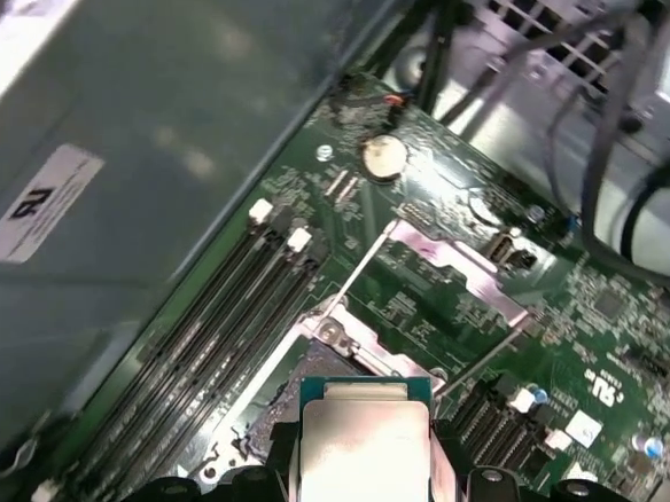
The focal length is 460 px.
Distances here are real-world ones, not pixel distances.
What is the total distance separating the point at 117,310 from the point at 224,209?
0.061 m

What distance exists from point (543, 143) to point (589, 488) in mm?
172

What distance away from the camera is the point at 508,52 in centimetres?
22.8

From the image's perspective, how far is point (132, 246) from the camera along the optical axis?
15.0 cm

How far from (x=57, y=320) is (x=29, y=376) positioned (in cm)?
2.6

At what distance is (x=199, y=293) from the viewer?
0.202 metres

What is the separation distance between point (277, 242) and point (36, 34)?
0.142 metres

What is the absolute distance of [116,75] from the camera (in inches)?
3.66

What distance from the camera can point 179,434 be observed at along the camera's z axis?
20.0 centimetres

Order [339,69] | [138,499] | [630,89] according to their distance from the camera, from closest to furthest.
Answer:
[138,499], [630,89], [339,69]

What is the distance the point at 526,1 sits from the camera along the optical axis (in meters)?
0.204

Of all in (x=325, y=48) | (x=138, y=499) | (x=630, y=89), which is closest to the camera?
(x=138, y=499)

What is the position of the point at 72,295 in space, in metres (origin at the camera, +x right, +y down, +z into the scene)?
(-0.079, 0.013, 0.136)

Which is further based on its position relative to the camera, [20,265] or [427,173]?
[427,173]

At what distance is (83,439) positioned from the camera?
7.89 inches

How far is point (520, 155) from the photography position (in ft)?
0.739

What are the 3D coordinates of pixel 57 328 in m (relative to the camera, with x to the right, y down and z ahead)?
(-0.087, 0.024, 0.141)

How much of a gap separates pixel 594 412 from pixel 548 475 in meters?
0.036

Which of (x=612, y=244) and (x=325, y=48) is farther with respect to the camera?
(x=612, y=244)

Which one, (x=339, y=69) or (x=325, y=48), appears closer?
(x=325, y=48)

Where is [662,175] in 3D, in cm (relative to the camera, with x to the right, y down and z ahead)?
(16.0, -3.7, 22.0)

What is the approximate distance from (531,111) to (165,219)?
0.596 feet

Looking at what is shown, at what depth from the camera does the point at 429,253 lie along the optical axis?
0.677 ft
